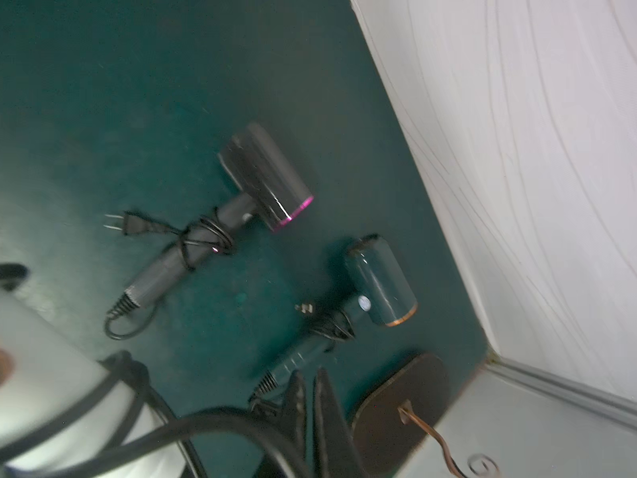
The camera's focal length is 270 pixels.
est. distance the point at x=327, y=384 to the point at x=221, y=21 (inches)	18.0
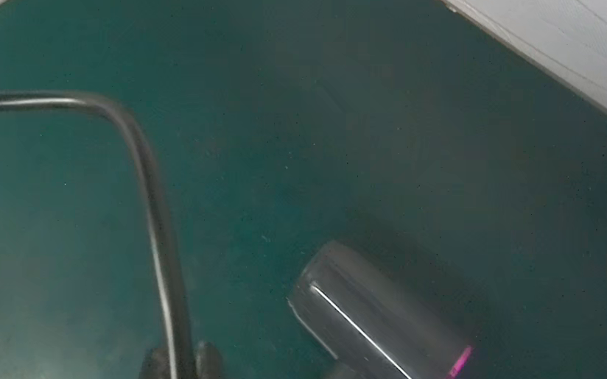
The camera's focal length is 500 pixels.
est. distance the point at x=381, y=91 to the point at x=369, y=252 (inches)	6.6
